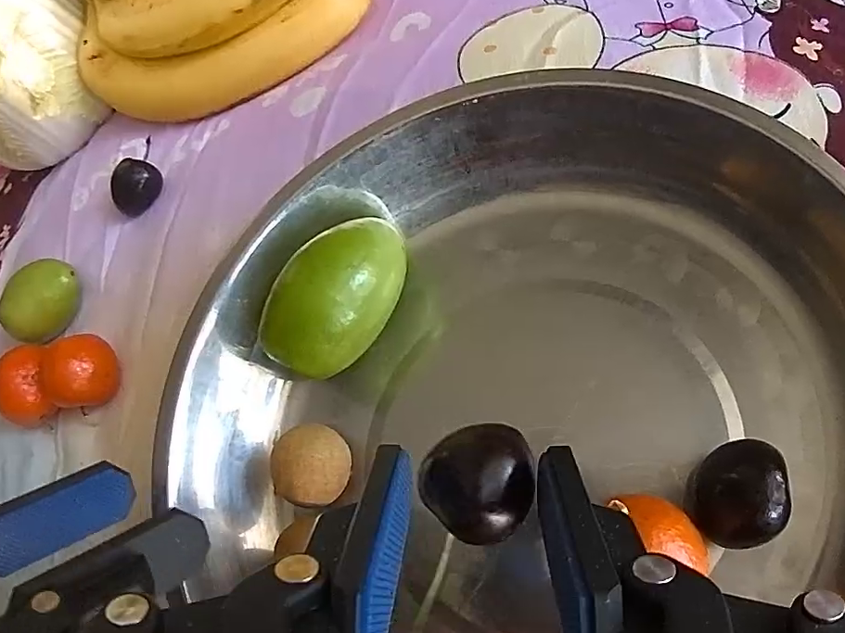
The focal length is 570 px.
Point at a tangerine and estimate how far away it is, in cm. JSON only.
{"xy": [660, 530], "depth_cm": 11.9}
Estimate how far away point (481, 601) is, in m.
0.151
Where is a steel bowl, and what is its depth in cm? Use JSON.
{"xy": [236, 269], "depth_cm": 17.9}
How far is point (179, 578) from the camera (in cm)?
11.9
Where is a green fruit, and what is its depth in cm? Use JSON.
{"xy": [334, 297], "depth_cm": 16.5}
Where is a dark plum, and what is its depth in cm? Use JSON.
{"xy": [743, 492], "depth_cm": 12.3}
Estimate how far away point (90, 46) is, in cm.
24.1
